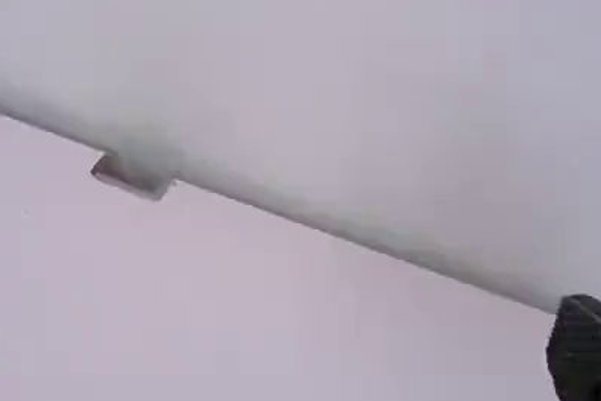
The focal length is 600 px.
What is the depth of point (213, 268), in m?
0.451
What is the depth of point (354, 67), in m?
0.425
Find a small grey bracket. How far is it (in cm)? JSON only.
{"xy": [110, 169], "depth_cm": 51.2}
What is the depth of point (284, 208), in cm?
52.6
